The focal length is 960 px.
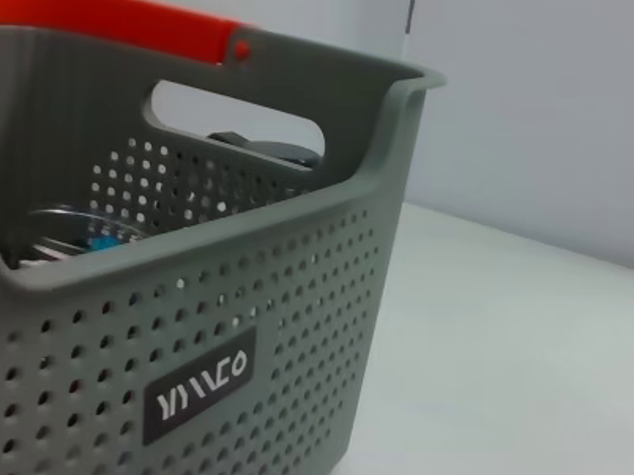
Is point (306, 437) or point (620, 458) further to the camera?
point (620, 458)

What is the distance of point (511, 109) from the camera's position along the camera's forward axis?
2.996 ft

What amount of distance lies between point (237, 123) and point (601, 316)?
320 mm

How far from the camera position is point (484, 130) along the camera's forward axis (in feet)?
3.045

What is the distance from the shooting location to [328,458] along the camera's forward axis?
1.430 ft

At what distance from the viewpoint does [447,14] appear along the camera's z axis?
92.1 cm

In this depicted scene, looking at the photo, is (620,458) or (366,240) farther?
(620,458)

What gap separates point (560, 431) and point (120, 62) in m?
0.315

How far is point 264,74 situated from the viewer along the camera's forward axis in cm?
48.9

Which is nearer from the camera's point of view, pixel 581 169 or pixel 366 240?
pixel 366 240

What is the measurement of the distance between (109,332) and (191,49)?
0.273 m

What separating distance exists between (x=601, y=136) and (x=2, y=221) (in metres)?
0.559

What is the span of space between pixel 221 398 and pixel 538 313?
43.4 centimetres

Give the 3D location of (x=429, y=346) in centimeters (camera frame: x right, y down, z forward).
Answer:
(7.3, 7.1, 62.0)

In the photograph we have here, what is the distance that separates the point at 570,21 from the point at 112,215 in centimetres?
51.0

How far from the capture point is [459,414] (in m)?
0.535

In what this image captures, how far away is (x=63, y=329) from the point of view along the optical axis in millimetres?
248

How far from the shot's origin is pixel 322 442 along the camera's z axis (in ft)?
1.376

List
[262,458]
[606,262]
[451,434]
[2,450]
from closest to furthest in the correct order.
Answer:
[2,450] → [262,458] → [451,434] → [606,262]

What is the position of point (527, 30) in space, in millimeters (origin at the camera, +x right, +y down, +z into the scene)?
(193, -190, 891)

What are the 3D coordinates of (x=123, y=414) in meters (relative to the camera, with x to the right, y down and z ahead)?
(-0.056, 0.051, 0.278)

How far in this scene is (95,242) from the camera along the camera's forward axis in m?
0.504

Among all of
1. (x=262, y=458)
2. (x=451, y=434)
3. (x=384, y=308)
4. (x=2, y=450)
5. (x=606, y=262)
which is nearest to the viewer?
(x=2, y=450)
